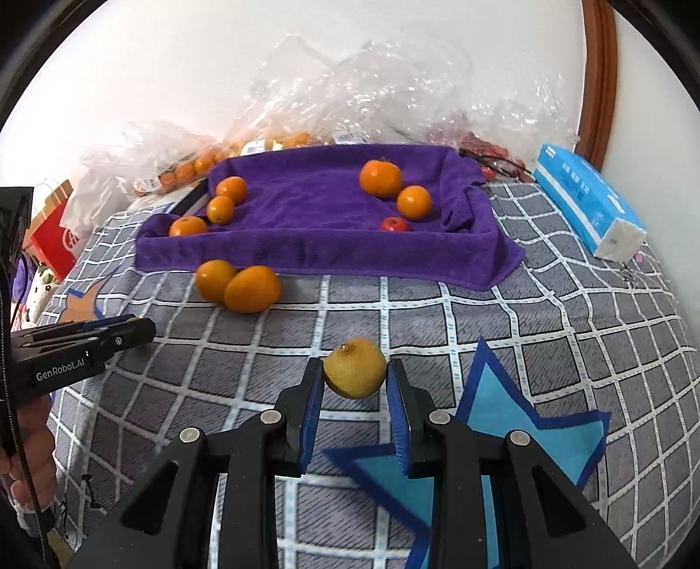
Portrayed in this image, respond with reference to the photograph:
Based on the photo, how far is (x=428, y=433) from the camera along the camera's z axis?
2.82 inches

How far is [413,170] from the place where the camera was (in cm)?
29.9

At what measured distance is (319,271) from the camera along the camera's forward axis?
19.8 centimetres

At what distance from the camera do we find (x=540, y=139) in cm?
31.0

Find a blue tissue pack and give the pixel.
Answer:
[586,201]

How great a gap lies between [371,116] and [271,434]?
0.378 meters

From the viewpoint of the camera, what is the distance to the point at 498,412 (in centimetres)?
12.2

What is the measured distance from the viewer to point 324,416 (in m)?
0.133

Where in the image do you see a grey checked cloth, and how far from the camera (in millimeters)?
[547, 315], 149 millimeters

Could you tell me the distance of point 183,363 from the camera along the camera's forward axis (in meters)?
0.156

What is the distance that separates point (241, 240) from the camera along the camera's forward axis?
191 millimetres

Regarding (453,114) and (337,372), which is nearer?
(337,372)

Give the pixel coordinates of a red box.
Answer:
[56, 236]

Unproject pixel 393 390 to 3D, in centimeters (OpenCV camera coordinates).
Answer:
(1.4, 3.4, 9.5)

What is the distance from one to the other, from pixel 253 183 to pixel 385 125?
19.9cm

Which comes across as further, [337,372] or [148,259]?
[148,259]

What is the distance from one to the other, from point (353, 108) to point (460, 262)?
28.7 centimetres

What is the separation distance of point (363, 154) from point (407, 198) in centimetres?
13.4

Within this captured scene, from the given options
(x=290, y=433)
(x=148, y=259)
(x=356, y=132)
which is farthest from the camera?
(x=356, y=132)

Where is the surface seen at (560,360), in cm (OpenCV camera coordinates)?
(12.9, 3.9, 13.0)
